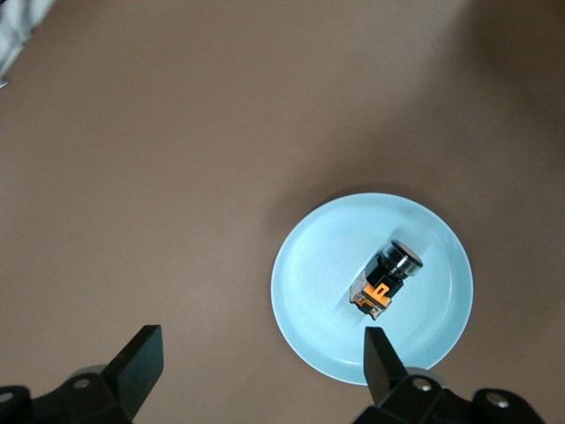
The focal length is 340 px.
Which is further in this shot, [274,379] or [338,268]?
[274,379]

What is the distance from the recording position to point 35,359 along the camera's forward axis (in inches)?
14.79

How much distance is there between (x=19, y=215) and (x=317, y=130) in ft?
1.061

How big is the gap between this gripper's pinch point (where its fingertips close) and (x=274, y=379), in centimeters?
21.8

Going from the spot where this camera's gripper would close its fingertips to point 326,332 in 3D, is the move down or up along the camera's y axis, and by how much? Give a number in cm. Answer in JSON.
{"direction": "down", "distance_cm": 5.3}

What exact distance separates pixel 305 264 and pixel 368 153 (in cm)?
12.2

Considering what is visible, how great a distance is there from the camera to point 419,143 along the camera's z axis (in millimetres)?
317

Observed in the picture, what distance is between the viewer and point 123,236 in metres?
0.352

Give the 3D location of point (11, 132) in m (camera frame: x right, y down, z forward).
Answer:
(-0.283, -0.085, 0.350)

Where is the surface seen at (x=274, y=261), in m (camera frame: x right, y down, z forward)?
(-0.011, 0.045, 0.341)

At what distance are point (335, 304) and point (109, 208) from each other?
9.74 inches

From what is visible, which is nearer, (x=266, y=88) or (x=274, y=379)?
(x=266, y=88)

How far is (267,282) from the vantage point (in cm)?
34.4

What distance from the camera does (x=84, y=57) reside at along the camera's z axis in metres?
0.335

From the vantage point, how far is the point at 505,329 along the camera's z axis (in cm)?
32.9

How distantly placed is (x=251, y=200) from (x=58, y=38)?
0.817 ft

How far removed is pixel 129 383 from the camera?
0.389 feet

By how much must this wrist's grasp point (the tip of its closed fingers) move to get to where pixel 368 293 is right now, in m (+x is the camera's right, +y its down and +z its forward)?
(0.083, 0.006, 0.134)

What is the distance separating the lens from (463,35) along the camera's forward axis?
0.998ft

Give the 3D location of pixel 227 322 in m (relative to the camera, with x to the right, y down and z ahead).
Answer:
(-0.060, 0.110, 0.352)

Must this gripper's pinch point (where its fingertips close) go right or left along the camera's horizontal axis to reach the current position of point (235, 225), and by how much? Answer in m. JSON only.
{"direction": "left", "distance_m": 0.039}

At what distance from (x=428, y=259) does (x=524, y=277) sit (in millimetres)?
95

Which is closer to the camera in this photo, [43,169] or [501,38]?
[501,38]

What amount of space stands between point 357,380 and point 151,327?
0.827ft

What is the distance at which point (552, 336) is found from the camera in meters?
0.326
